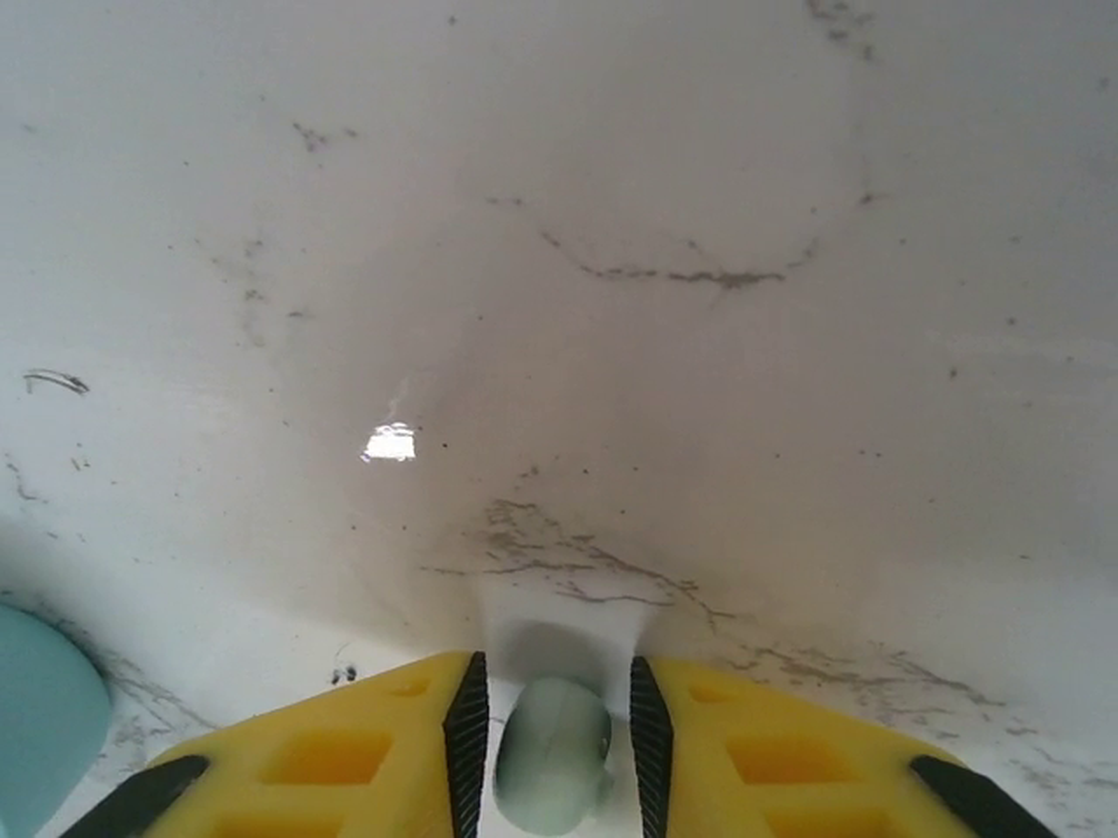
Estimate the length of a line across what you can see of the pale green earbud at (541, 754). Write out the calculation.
Real size: about 1.4 cm
Endpoints: (499, 746), (606, 767)
Apparent size = sqrt((606 - 499)^2 + (767 - 746)^2) = 109 px
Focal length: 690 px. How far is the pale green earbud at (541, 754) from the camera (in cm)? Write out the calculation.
Distance from the camera = focal length * real size / apparent size = 690 * 1.4 / 109 = 8.9 cm
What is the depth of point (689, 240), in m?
0.063
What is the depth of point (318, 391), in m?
0.078
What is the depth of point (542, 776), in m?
0.084
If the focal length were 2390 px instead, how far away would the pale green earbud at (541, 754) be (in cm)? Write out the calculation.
Distance from the camera = focal length * real size / apparent size = 2390 * 1.4 / 109 = 30.7 cm
